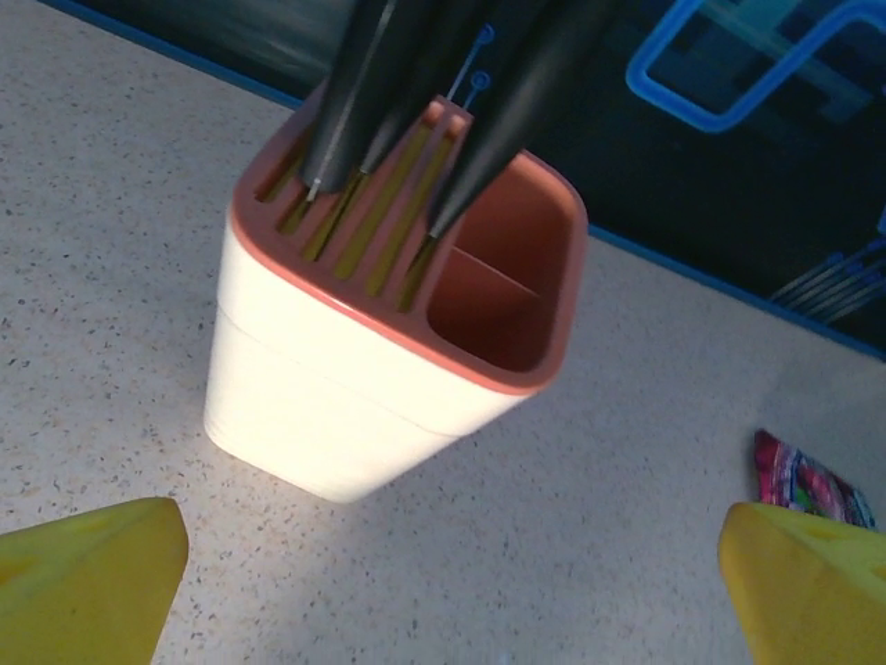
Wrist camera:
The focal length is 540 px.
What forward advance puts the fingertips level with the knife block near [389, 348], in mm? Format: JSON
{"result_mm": 91}
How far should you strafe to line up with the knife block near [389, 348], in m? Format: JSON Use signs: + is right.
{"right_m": -0.021}
